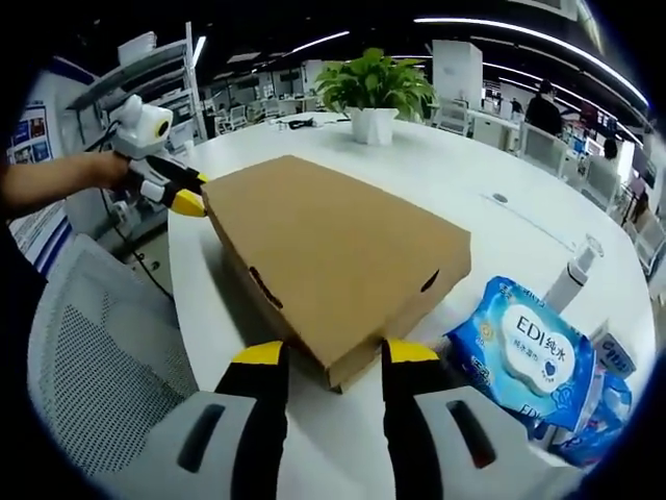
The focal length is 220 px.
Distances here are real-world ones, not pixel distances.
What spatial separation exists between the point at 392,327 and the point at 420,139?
0.829 meters

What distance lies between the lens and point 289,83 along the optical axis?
5.334 m

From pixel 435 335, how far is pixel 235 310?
21.7 cm

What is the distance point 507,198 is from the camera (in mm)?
379

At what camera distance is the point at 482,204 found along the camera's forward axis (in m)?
0.360

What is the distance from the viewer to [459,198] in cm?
37.9

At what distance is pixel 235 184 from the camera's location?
0.234 m

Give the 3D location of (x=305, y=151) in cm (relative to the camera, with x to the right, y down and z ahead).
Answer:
(-9.1, -30.4, 65.5)

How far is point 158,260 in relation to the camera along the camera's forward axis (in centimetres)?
147.1

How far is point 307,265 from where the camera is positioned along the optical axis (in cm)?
13.3

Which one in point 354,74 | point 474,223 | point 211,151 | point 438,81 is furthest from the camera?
point 438,81

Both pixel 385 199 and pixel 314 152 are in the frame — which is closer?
pixel 385 199

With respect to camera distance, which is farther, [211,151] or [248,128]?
[248,128]

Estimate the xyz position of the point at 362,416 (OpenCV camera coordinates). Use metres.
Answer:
(0.023, 0.139, 0.139)

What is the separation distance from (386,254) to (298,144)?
732 mm

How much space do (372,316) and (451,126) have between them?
11.317ft

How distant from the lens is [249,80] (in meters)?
4.876

